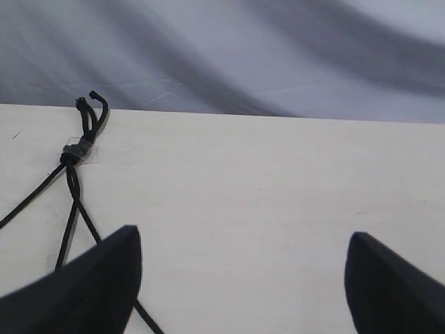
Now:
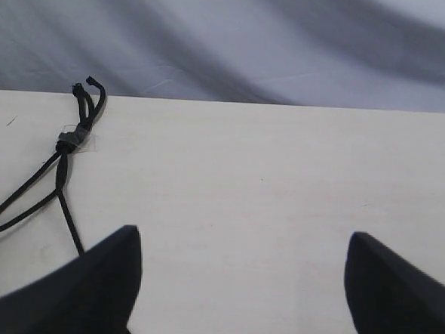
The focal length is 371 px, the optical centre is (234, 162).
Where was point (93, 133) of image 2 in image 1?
[97, 145]
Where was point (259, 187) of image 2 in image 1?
[259, 196]
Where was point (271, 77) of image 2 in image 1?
[269, 89]
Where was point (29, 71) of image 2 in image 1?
[31, 85]
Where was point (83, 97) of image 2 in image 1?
[86, 111]
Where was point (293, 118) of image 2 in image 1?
[291, 129]
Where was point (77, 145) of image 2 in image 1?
[81, 157]
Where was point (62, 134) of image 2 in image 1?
[66, 146]
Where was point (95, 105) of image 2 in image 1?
[98, 118]
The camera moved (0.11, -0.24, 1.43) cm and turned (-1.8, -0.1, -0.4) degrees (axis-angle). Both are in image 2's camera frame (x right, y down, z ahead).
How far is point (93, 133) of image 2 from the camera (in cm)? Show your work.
Match in image 1: (97, 145)
Lens distortion: small
Corrected for the turn = (97, 145) rotated by (1.8, 0.1, 0.4) degrees = (98, 132)
Shift in x = 98 - 93 = 5 px, too small to triangulate
Depth by eye: about 54.9 cm
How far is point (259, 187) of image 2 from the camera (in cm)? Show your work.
Match in image 1: (259, 196)
Lens distortion: small
Corrected for the turn = (259, 196) rotated by (1.8, 0.1, 0.4) degrees = (259, 184)
Shift in y = 184 - 187 = -3 px, too small to triangulate
Depth by eye: about 47.8 cm
